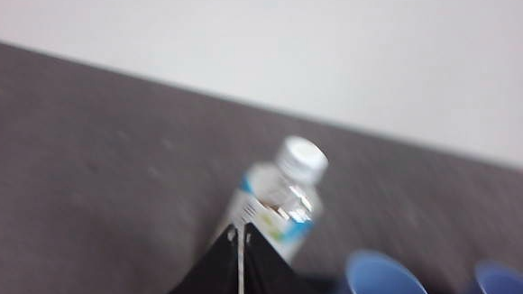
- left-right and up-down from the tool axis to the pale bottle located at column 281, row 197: 29 mm right, 78 mm down.
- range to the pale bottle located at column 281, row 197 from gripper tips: 187 mm.
